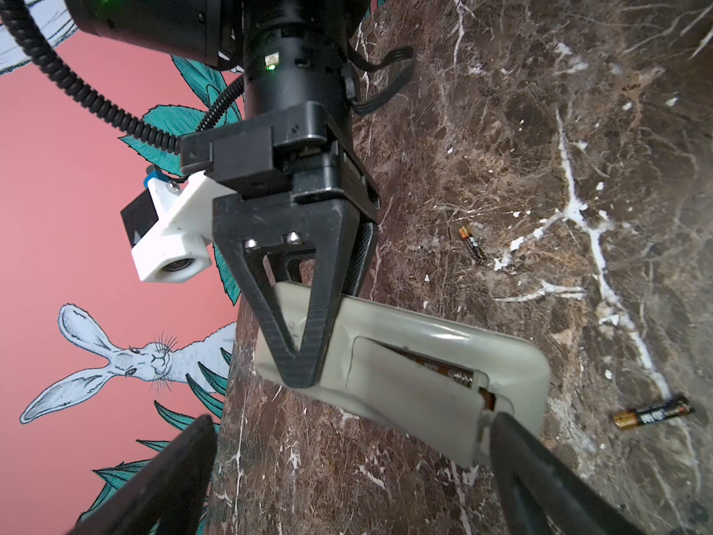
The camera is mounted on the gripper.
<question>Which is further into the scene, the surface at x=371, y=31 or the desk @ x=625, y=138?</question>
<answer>The surface at x=371, y=31.</answer>
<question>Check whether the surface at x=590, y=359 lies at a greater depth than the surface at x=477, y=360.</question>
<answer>Yes.</answer>
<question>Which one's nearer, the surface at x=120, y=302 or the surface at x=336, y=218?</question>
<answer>The surface at x=336, y=218.</answer>
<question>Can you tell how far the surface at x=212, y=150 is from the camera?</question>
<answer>11.4 cm.</answer>
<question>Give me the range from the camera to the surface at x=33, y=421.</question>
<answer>45.1 cm.</answer>
